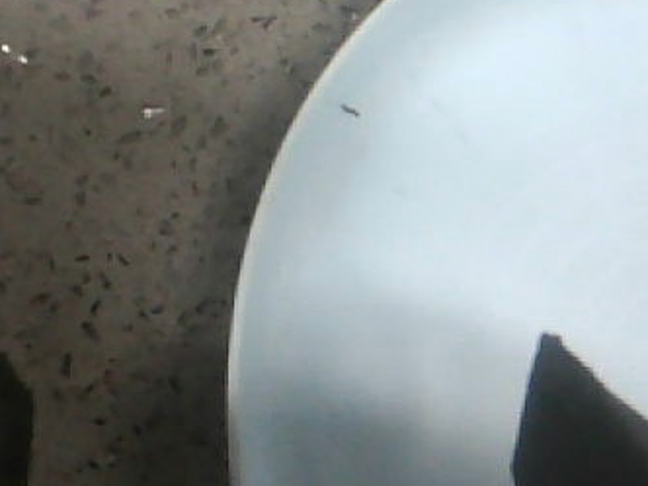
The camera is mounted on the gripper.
(1) From the camera's point of view, is the surface at (504,420) more than 24 centimeters away?
Solution: no
(2) The surface at (422,377) — depth, in centimeters?
Solution: 16.7
(3) What is the distance between the camera and the surface at (246,24), in centimeters?
Solution: 17.2
(4) How far into the scene is the surface at (211,188), counting from the camera, in centimeters?
Solution: 16.4
(5) How far does the camera sit from the surface at (623,81), in centimeters?
Solution: 18.8
(6) How much distance separates the camera from the surface at (307,213), in centimeters?
Solution: 15.3
(7) What's the range from the camera to the surface at (178,403), in centimeters?
Solution: 15.5
(8) Can you measure the surface at (422,377) to the surface at (246,24), in centimeters?
Solution: 7.0
